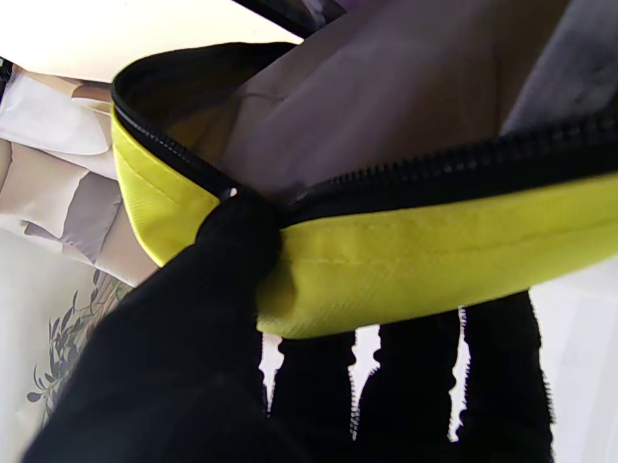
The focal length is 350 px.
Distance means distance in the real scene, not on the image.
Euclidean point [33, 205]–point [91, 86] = 33.0 centimetres.
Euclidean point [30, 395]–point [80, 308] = 21.2 centimetres.
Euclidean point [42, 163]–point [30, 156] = 4.5 centimetres.
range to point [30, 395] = 75.8 centimetres.
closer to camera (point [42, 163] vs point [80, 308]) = Point [80, 308].
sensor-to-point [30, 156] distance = 91.6 centimetres.
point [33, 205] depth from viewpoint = 89.1 centimetres.
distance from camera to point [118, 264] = 76.9 centimetres.
